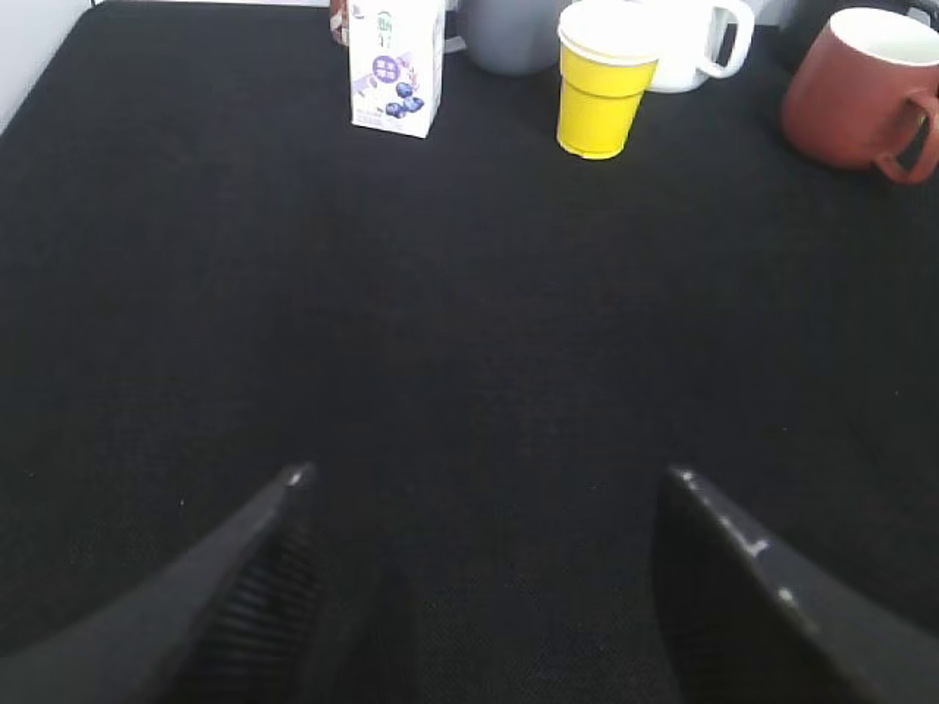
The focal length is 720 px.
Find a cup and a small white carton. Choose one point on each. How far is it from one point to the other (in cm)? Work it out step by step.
Cup: pixel (597, 99), depth ≈ 46.9 cm
Small white carton: pixel (396, 35), depth ≈ 46.2 cm
Difference in the image plane ≈ 13.5 cm
Depth difference = 46.9 − 46.2 = 0.7 cm
Straight-line distance = √(difference in the image plane² + depth difference²) = √(13.5² + 0.7²) = 13.5 cm
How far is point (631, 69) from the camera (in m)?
0.453
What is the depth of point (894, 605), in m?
0.298
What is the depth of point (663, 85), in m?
0.559
